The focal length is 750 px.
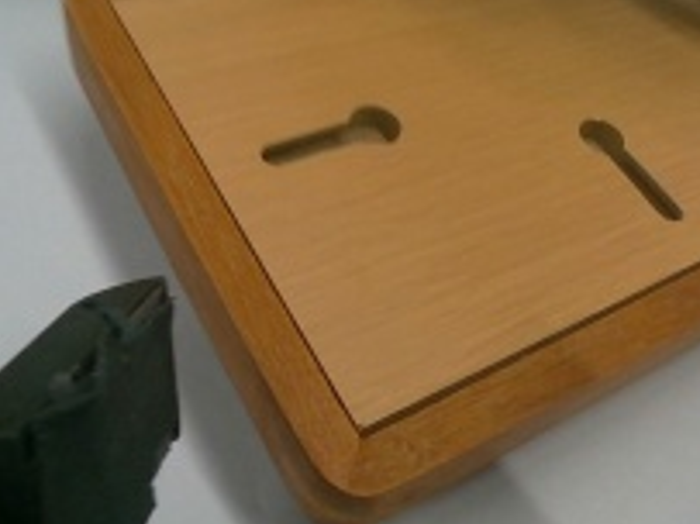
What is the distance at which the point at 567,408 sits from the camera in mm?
128

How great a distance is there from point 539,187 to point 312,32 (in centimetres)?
6.0

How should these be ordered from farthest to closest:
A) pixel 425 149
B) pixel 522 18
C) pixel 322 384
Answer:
pixel 522 18 > pixel 425 149 > pixel 322 384

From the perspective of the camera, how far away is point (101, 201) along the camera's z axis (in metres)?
0.163

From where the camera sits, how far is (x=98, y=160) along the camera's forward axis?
169 millimetres

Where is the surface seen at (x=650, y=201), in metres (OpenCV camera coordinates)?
(0.062, -0.012, 0.152)

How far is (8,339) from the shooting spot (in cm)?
14.4

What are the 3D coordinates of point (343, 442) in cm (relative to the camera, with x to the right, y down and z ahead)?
(-0.1, 2.8, 11.5)

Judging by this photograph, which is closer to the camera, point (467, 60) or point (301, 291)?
point (301, 291)

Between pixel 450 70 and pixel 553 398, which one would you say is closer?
pixel 553 398

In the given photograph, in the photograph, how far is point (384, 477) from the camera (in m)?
0.113

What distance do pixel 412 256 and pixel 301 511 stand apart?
49 mm

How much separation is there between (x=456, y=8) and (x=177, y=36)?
0.064m

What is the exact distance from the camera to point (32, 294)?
0.149m

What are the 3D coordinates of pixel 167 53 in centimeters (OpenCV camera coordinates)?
(-3.7, -4.2, 15.6)

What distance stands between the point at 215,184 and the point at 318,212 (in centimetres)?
2.0

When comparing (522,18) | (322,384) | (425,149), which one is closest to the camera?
(322,384)

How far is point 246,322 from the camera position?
0.409ft

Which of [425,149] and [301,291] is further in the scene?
[425,149]

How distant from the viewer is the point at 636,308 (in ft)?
0.440

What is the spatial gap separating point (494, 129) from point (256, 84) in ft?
0.162

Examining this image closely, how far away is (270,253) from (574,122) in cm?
7.3

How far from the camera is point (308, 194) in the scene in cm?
14.0
